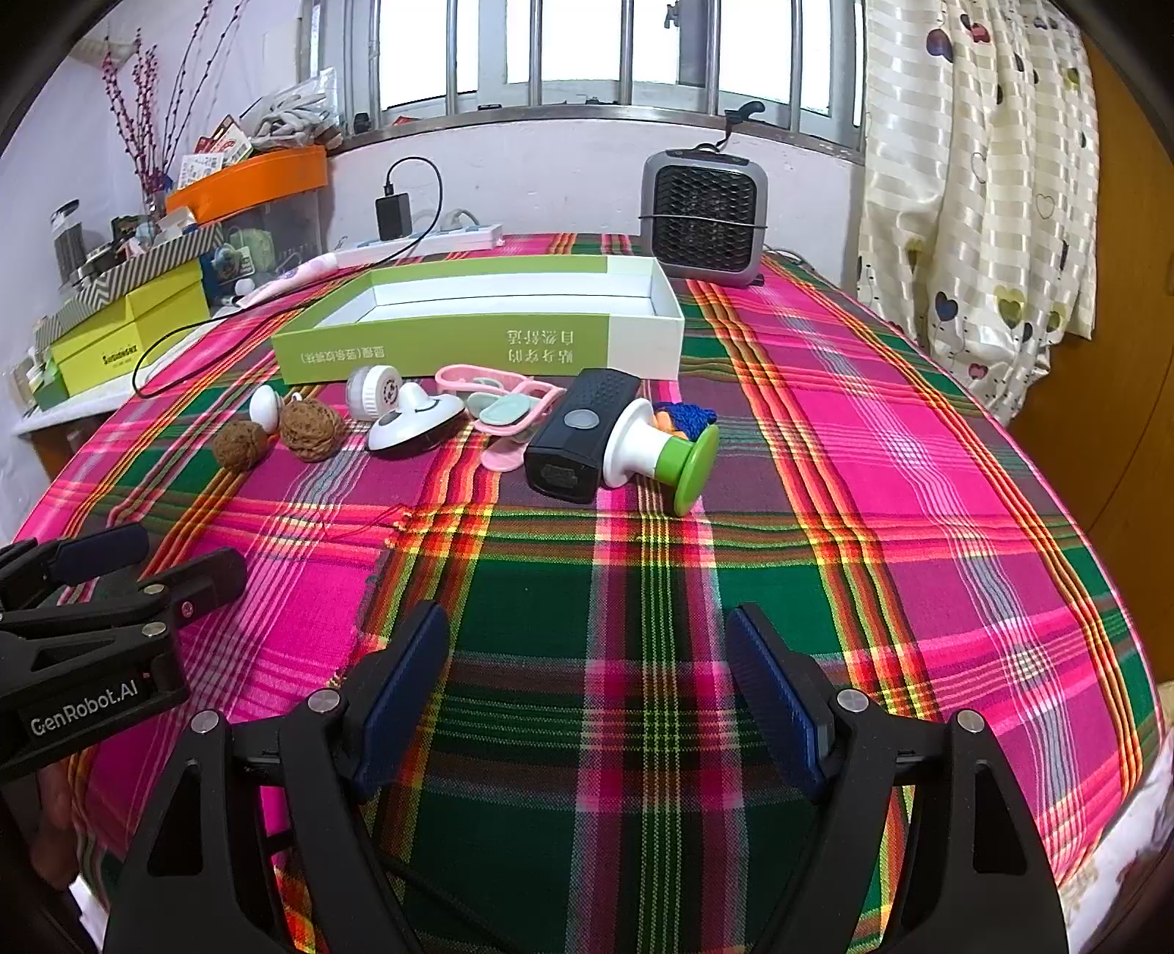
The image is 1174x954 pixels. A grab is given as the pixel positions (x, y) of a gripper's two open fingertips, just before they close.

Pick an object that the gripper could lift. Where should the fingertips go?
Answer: [[554, 511], [642, 393]]

